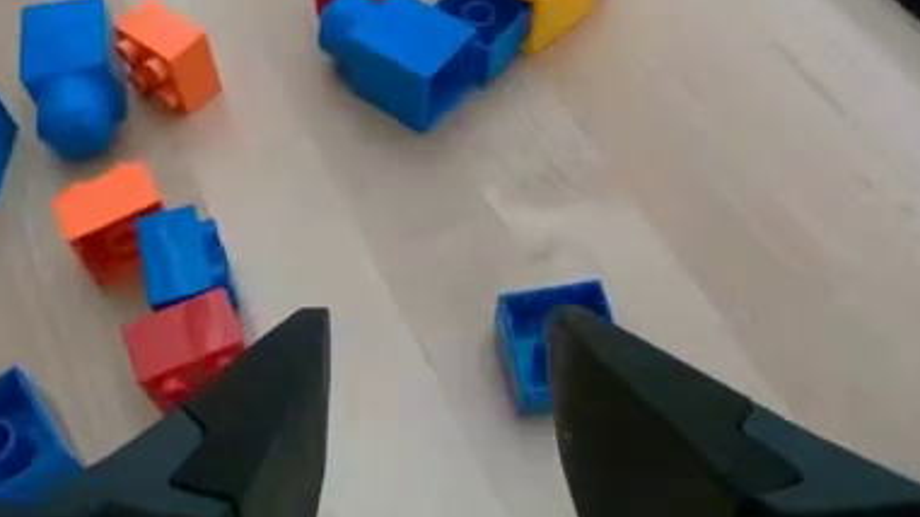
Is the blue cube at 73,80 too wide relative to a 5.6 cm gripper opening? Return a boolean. False
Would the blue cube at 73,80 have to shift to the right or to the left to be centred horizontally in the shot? right
